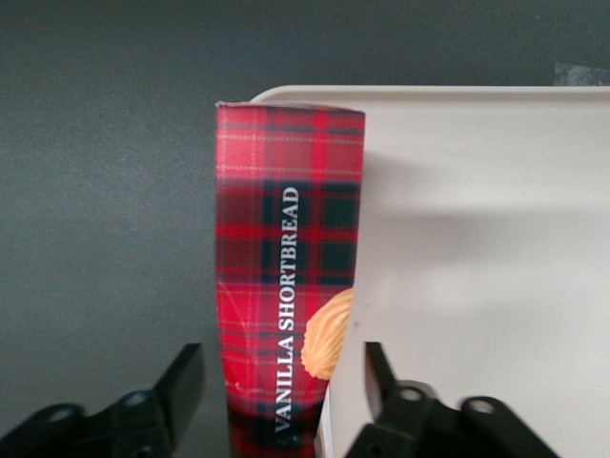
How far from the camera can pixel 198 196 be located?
0.681 ft

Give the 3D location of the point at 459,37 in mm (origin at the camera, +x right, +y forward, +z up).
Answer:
(85, 205, 110)

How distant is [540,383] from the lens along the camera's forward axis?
22.8 cm

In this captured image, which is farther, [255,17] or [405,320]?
[405,320]

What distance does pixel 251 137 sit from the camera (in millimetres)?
98

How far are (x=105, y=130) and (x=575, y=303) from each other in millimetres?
292

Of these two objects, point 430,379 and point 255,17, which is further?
point 430,379

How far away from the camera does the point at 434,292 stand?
219 mm

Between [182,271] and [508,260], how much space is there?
191mm

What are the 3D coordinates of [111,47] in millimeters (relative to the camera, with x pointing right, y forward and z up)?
(-105, 197, 100)

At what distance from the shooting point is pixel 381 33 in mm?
203

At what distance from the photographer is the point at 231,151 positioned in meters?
0.10

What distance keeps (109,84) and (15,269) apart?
11.6 cm

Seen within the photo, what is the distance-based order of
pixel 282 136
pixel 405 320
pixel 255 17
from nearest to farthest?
pixel 282 136
pixel 255 17
pixel 405 320

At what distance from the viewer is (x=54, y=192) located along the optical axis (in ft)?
0.67

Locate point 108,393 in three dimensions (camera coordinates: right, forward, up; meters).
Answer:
(-0.118, 0.217, -0.094)

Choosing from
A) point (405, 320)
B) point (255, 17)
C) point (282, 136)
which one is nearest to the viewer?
point (282, 136)

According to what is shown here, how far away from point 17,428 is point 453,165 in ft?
0.71

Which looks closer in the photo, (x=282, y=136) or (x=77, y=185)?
(x=282, y=136)

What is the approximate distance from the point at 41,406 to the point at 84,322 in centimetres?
5.8

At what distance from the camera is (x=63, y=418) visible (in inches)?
3.95

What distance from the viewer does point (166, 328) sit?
0.21m

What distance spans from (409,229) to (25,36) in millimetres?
232
